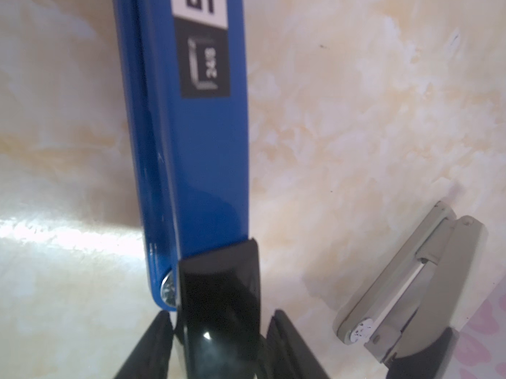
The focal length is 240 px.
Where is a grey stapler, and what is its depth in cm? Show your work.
Location: (406, 315)
Opposite edges: (383, 363), (486, 233)
Span in the image = sqrt((486 - 383)**2 + (363 - 233)**2) = 166 px
Physical span ~ 13.2 cm
Depth = focal length * physical span / span in the image = 240 * 13.2 / 166 = 19.1 cm
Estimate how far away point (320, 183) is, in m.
0.150
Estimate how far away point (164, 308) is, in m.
0.093
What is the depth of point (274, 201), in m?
0.141
